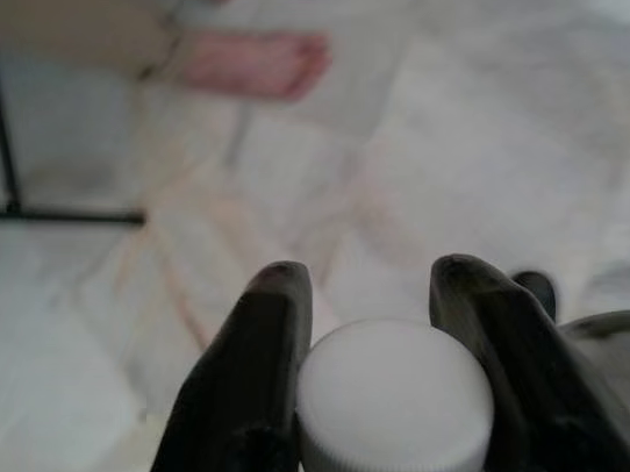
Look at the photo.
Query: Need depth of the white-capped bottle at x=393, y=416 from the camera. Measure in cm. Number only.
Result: 6.1
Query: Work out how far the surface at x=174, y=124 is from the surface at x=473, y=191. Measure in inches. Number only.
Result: 19.3
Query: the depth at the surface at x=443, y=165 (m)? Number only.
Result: 0.635
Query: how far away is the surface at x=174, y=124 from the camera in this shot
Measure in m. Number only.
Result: 0.791
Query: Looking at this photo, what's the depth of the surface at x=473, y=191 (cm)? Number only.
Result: 62.1
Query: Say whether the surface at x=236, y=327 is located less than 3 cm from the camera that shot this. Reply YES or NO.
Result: NO
